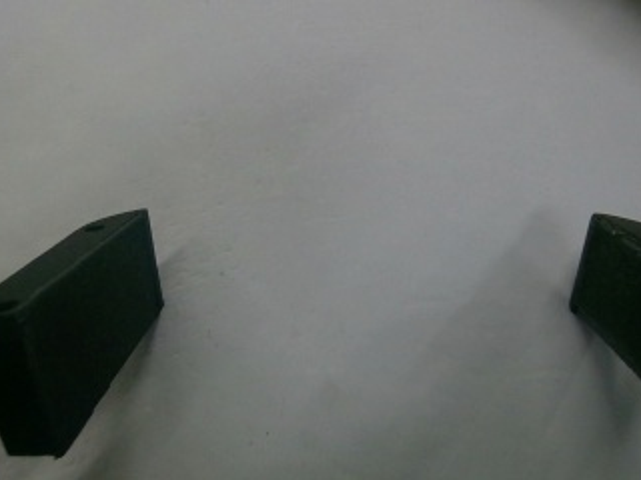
Tell which is farther away: the spot at (179, 217) or the spot at (345, 27).

The spot at (345, 27) is further.

Which one is more distant from the lens: the spot at (565, 71) or the spot at (275, 445)?

The spot at (565, 71) is the farther one.

Can you tell me whether the spot at (177, 363) or the spot at (615, 25) is closer to the camera?

The spot at (177, 363) is the nearer one.

How far away does the spot at (325, 57) sit from the point where this was shot?

Looks like 5.0 in.

need distance the spot at (615, 25) to the spot at (325, 57)

About 3.7 in.

